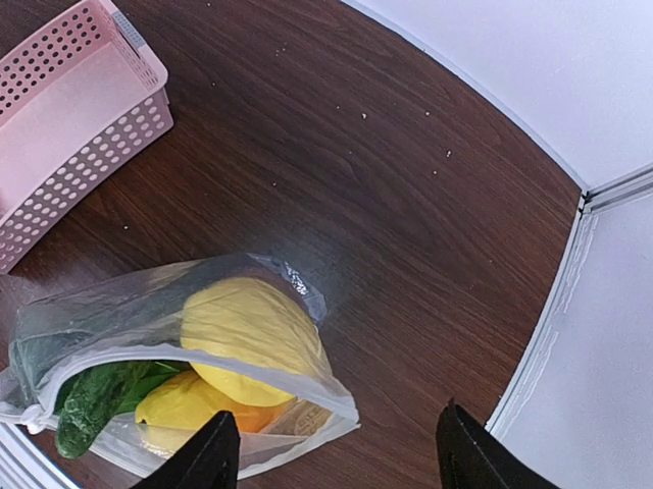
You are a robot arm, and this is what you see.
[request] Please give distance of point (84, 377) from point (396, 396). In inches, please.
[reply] Around 11.5 in
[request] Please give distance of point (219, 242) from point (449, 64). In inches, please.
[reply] Around 15.5 in
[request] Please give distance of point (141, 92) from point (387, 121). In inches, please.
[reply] Around 11.7 in
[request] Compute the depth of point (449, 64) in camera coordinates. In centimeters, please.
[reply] Around 43.5 cm
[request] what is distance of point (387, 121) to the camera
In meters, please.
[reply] Around 0.390 m
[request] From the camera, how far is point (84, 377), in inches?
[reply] Around 4.5 in
